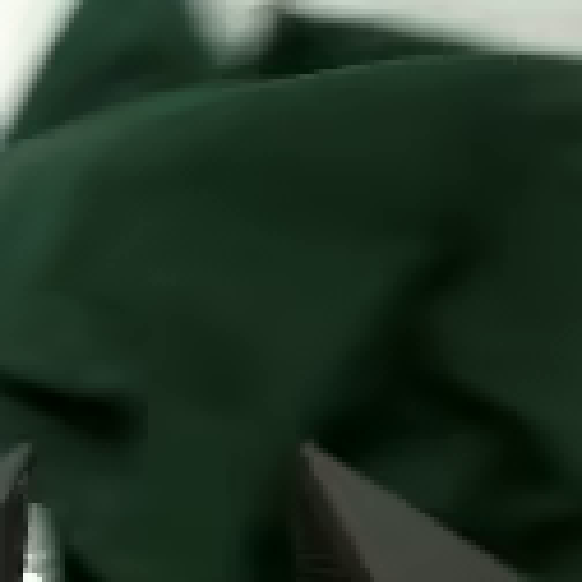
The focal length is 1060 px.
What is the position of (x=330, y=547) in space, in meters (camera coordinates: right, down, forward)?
(0.006, 0.041, 0.172)

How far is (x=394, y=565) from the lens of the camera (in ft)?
0.48

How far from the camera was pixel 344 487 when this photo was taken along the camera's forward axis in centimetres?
17.6

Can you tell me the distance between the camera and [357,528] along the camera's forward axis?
6.30 inches

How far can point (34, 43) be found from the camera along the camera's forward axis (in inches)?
17.40

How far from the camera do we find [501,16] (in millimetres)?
354

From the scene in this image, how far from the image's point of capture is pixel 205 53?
0.40 m

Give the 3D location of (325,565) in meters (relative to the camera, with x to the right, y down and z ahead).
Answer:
(0.005, 0.045, 0.176)

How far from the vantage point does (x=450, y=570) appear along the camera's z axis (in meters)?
0.14

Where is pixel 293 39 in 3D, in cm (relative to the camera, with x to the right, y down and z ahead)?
(0.1, -9.1, 38.6)

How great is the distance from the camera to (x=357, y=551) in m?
0.16

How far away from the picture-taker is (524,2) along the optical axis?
351 mm
